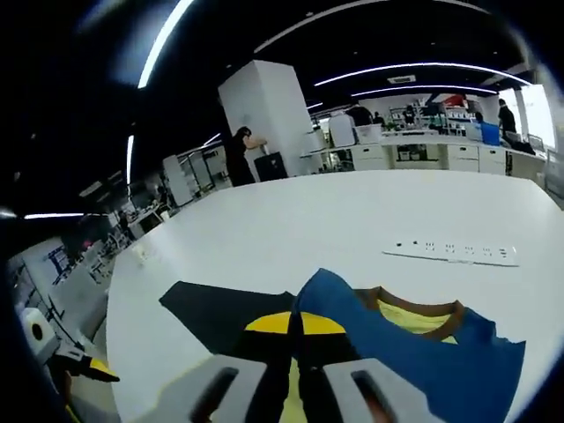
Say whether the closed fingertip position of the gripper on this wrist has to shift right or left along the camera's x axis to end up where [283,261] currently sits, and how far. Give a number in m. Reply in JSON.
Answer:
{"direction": "left", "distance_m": 0.030}

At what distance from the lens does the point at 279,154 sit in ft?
7.935

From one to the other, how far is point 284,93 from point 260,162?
3.928 ft

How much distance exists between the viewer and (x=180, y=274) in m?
0.437

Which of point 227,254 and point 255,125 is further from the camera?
point 255,125

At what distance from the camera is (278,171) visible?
2.447 metres

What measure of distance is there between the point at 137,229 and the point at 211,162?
3.104 metres

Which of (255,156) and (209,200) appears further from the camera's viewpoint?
(255,156)

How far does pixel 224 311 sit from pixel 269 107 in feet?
8.480

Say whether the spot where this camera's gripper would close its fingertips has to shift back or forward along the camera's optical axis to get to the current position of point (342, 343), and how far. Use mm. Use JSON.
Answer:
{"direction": "back", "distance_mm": 56}

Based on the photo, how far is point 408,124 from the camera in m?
3.858

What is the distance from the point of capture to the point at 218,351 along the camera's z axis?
0.208 m

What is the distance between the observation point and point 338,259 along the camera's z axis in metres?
0.334

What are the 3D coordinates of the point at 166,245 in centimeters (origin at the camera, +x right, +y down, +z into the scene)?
(-56.4, 8.5, 69.9)

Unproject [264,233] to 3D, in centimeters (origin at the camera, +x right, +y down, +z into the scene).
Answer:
(-7.7, 2.1, 52.1)

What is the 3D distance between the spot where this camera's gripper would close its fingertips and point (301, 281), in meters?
0.187

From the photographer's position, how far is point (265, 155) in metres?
2.381

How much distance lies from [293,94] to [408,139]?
190.0 centimetres

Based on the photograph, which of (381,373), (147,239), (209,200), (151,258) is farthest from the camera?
(209,200)

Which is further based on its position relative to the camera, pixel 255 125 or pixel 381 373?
pixel 255 125

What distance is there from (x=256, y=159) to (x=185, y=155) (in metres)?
3.848

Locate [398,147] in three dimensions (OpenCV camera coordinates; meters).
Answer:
(2.479, -1.839, 3.549)

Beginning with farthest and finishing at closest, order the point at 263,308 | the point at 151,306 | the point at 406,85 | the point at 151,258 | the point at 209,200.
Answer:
the point at 406,85, the point at 209,200, the point at 151,258, the point at 151,306, the point at 263,308

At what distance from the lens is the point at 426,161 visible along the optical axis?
3133 mm

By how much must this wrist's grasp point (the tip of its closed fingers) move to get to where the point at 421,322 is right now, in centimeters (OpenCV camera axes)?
(14.4, 6.1, 3.4)

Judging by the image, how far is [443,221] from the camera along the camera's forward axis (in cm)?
31.9

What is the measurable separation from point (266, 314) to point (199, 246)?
42.6 centimetres
